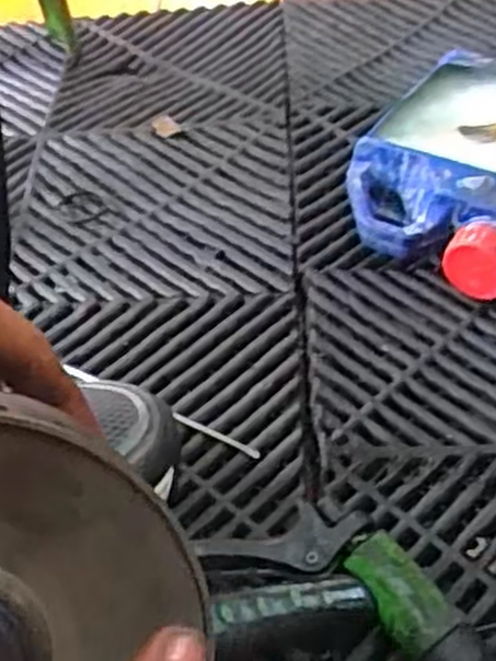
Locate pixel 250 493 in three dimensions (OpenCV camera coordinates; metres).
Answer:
(0.001, 0.088, 0.473)

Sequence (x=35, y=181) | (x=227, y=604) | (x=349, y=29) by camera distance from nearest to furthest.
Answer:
1. (x=227, y=604)
2. (x=35, y=181)
3. (x=349, y=29)

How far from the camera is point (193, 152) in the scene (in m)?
0.69

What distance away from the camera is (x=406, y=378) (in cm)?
51.7

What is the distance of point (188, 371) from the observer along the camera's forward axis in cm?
53.1

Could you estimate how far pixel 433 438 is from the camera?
48.8 centimetres

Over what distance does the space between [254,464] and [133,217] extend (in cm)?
24.6

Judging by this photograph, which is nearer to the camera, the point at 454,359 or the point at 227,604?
the point at 227,604

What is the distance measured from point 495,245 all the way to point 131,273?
245 mm

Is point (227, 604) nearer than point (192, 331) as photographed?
Yes

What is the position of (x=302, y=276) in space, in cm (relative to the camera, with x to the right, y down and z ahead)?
(3.6, -3.5, 57.2)

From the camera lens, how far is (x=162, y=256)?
24.31 inches

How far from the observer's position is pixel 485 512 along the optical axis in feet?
1.48

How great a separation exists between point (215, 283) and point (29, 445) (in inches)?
14.92

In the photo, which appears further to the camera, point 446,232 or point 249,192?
point 249,192

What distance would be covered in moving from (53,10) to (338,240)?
0.38 m

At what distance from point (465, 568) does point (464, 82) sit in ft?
1.18

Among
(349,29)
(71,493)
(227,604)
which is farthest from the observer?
(349,29)

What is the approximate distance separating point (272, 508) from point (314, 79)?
1.341 feet

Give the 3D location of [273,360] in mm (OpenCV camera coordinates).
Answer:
(15, 18, 533)

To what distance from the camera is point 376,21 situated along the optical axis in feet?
2.59

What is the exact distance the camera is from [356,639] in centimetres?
41.0

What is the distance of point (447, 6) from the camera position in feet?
2.57
